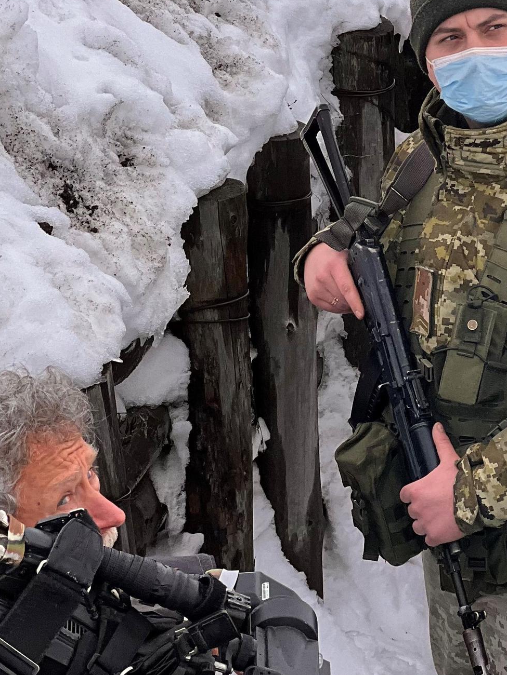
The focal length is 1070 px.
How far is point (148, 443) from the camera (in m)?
3.260
